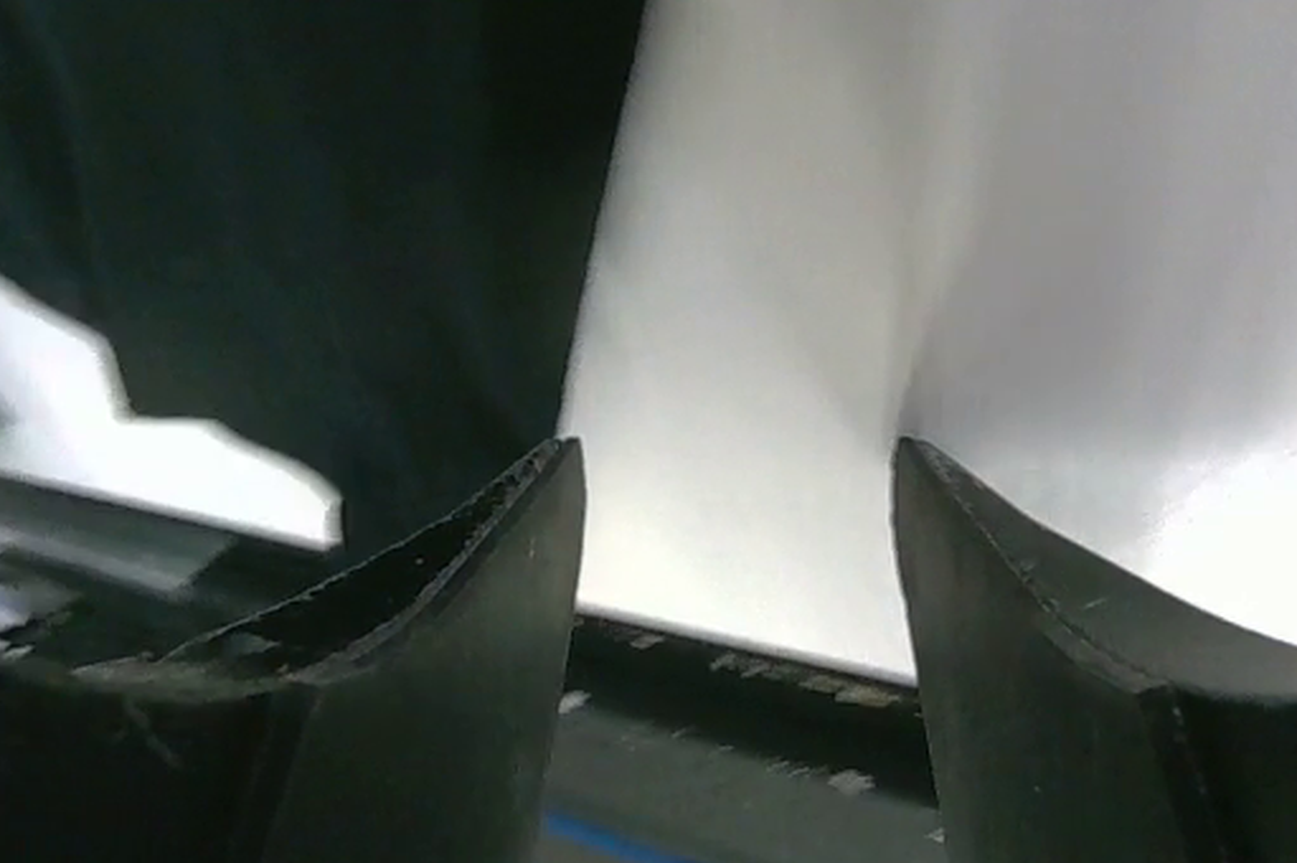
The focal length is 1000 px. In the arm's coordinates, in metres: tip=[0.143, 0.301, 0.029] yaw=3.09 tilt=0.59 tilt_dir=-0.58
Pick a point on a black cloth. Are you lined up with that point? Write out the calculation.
Black cloth: at (283, 6)
Going straight down, the gripper lands at: (809, 378)
Offset right in the image ≈ -0.098 m
Offset up in the image ≈ 0.050 m
Image right, in the arm's axes = (cos(yaw), sin(yaw)) = (cos(3.09), sin(3.09)) = (-0.999, 0.052)
Image up, in the arm's axes = (-sin(yaw), cos(yaw)) = (-0.052, -0.999)
Move = offset right × image right + offset up × image up = -0.098 × (-0.999, 0.052) + 0.050 × (-0.052, -0.999) = (0.095, -0.055) m
New position = tip + move = (0.143, 0.301) + (0.095, -0.055) = (0.238, 0.246) m
Length of the move = √(0.095² + (-0.055)²) = 0.110 m
Lined up (within 0.02 m)? 0.110 ≥ 0.02, so no
